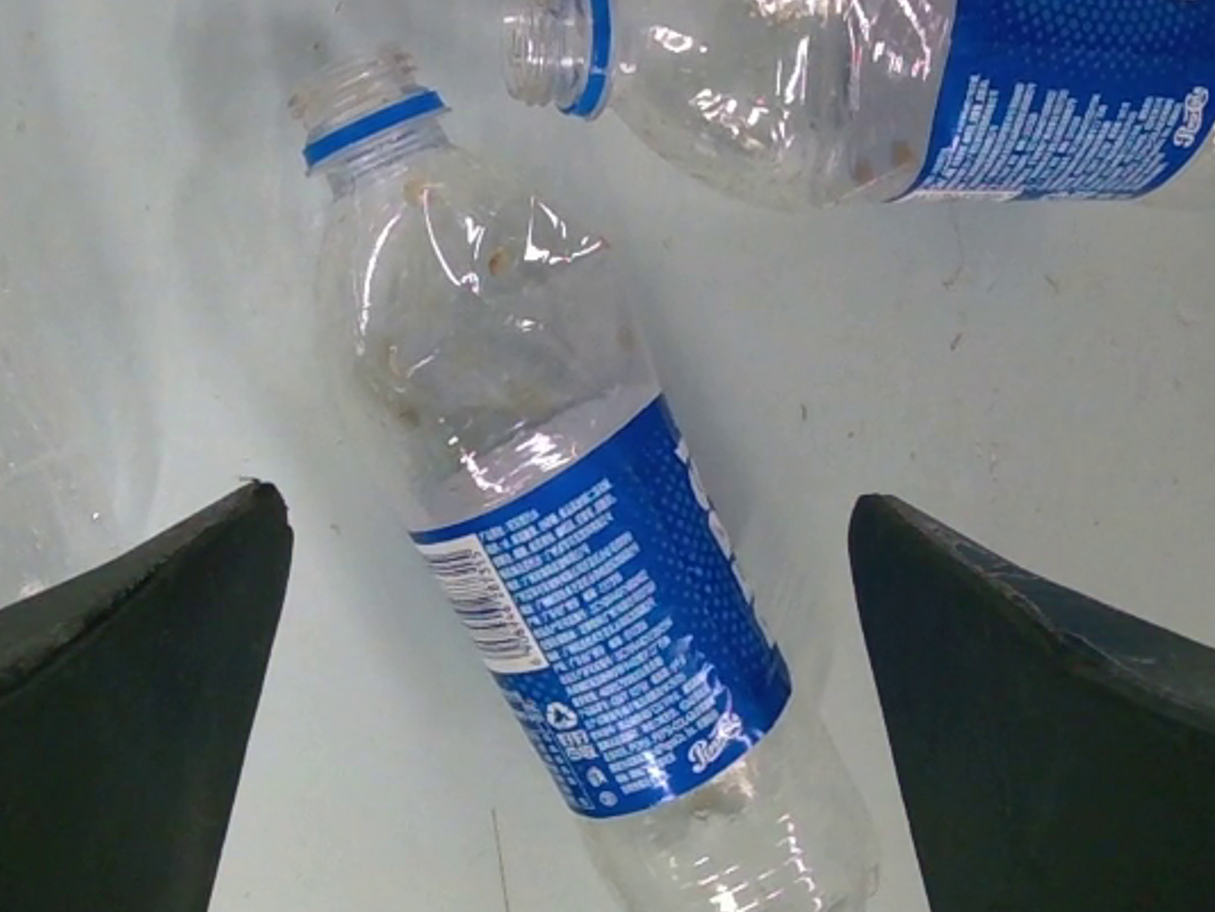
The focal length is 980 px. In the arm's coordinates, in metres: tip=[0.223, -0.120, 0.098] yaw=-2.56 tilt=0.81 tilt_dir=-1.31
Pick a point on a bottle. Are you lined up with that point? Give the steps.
Bottle: pixel (493, 377)
Spot straight below the gripper: (487, 465)
Offset right in the image ~ 0.005 m
Offset up in the image ~ 0.016 m
Image right, in the arm's axes = (cos(yaw), sin(yaw)) = (cos(-2.56), sin(-2.56)) = (-0.836, -0.549)
Image up, in the arm's axes = (-sin(yaw), cos(yaw)) = (0.549, -0.836)
Move = offset right * image right + offset up * image up = 0.005 * (-0.836, -0.549) + 0.016 * (0.549, -0.836) = (0.005, -0.016) m
New position = tip + move = (0.223, -0.120) + (0.005, -0.016) = (0.228, -0.136) m
Distance to move = sqrt(0.005**2 + (-0.016)**2) = 0.017 m
Lined up (within 0.02 m)? 0.017 < 0.02, so yes
